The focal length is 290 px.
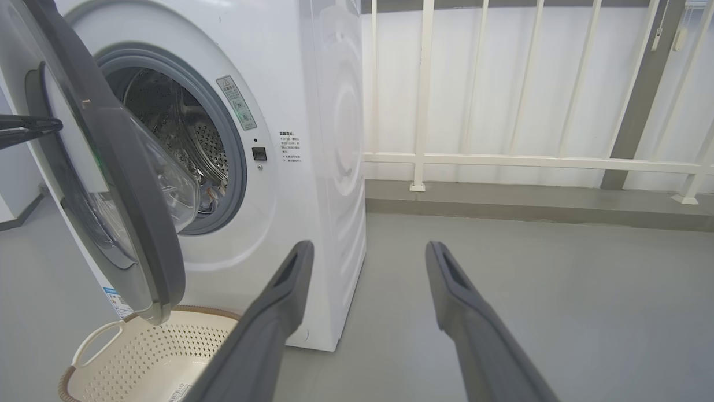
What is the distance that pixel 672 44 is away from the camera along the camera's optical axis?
0.90 m

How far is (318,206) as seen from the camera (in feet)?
1.46

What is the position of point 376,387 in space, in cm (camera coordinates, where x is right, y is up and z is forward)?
(3.6, -35.6, 53.6)

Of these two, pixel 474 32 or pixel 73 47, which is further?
pixel 474 32

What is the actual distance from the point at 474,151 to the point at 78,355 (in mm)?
1299

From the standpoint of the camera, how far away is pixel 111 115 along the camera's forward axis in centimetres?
23.0

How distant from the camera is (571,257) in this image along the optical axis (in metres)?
0.88

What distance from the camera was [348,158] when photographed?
0.59 metres

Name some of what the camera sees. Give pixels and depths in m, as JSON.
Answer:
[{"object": "white railing", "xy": [423, 100], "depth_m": 1.081}]

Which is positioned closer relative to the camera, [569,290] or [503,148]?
[569,290]

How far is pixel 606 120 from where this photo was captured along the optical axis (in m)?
1.05

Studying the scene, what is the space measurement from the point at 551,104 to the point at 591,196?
0.43 metres

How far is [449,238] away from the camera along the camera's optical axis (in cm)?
102.4

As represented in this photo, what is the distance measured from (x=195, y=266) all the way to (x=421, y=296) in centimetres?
54.7

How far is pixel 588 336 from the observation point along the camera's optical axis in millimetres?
611

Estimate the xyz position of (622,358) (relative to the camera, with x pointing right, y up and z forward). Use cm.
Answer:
(54.5, -32.5, 55.0)

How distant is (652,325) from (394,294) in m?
0.61

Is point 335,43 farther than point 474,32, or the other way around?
point 474,32
